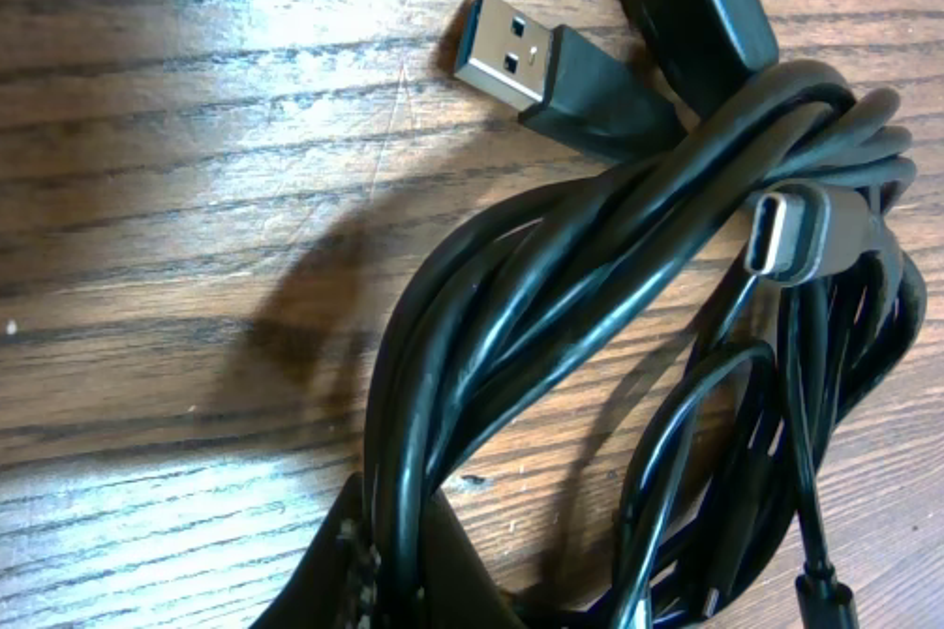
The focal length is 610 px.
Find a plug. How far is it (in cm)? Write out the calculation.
Location: (539, 66)
Opposite edges: (535, 130), (595, 46)
Apparent size = sqrt((595 - 535)^2 + (130 - 46)^2) = 103 px
True size: about 1.6 cm
Distance from the camera = focal length * true size / apparent size = 610 * 1.6 / 103 = 9.5 cm
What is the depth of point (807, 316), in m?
0.13
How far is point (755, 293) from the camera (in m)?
0.14
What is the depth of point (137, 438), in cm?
8.8
